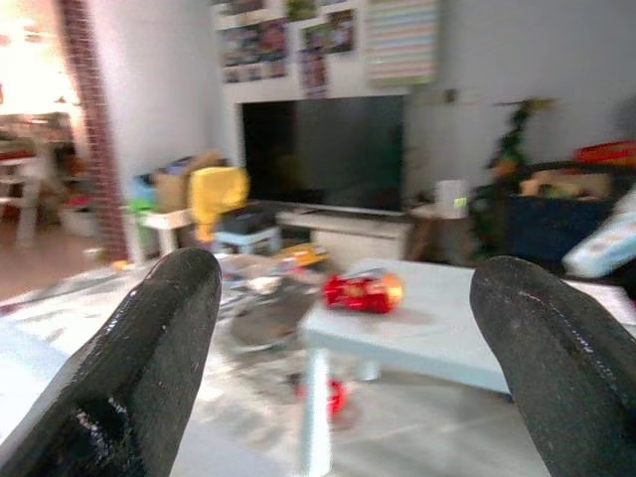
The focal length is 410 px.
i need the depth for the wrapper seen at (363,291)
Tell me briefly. The wrapper seen at (363,291) sits 1.00 m from the camera.
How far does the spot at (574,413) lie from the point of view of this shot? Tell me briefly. The spot at (574,413) is at a depth of 0.07 m.
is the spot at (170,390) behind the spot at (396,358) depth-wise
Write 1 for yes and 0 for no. 0
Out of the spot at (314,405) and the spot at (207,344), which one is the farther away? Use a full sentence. Of the spot at (314,405) and the spot at (207,344), the more remote from the camera is the spot at (314,405).
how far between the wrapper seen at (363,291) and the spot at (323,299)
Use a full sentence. The segment joining the wrapper seen at (363,291) and the spot at (323,299) has a length of 0.11 m.
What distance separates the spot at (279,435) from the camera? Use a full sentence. The camera sees the spot at (279,435) at a depth of 1.25 m.
